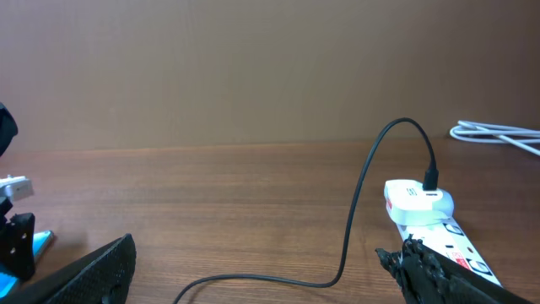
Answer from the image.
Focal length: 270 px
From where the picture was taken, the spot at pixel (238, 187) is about 48 cm away.
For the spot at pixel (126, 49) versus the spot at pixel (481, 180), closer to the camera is the spot at pixel (481, 180).
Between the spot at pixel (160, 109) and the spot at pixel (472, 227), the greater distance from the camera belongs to the spot at pixel (160, 109).
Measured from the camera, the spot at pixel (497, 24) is 50 cm away.
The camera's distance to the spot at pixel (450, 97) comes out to 56 cm.
